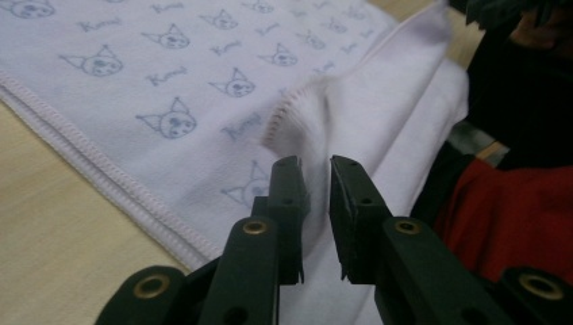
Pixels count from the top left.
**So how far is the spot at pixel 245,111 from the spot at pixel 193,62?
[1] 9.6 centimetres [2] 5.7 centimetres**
2

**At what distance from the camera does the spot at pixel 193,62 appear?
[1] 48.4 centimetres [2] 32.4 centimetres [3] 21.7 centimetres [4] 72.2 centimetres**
3

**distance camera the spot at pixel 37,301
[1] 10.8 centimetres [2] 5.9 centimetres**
1

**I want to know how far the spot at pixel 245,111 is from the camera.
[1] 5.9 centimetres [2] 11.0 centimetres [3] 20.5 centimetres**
3

